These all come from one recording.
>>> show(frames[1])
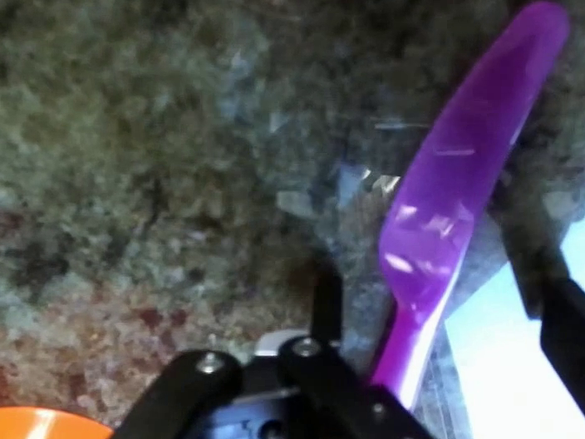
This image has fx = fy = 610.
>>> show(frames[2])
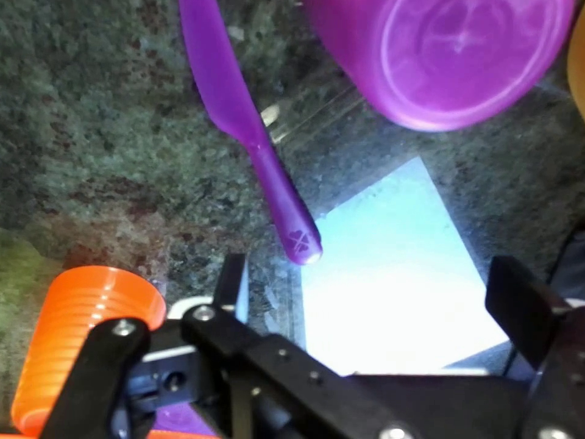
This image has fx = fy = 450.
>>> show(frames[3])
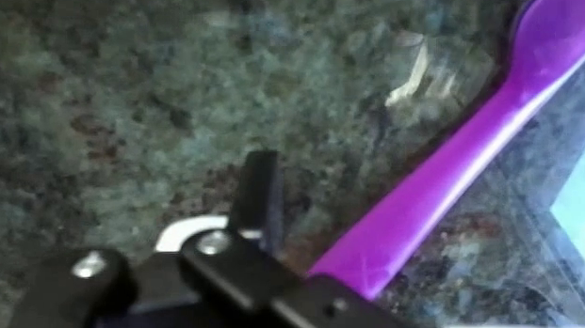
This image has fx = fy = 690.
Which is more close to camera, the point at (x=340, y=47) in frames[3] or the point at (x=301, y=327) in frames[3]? The point at (x=301, y=327) in frames[3].
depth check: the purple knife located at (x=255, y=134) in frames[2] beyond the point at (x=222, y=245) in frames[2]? No.
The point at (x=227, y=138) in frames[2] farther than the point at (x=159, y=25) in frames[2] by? 36 mm.
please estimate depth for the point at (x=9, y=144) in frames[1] 147 mm.
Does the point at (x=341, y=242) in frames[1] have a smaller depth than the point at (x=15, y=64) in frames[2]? Yes.
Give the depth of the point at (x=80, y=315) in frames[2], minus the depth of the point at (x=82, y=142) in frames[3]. 67 mm.
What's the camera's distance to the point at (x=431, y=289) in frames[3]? 221 mm.
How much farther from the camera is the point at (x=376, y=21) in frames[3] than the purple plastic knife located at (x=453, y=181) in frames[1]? 33 mm.
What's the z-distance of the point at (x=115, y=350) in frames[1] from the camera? 180 mm.
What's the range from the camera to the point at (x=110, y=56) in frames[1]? 135 mm.
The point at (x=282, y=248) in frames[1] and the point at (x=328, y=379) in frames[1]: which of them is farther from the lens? The point at (x=282, y=248) in frames[1].
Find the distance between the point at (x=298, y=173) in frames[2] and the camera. 241 mm.
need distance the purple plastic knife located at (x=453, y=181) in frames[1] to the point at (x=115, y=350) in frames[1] 108 mm.
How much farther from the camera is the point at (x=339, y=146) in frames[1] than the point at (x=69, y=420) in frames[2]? 65 mm.
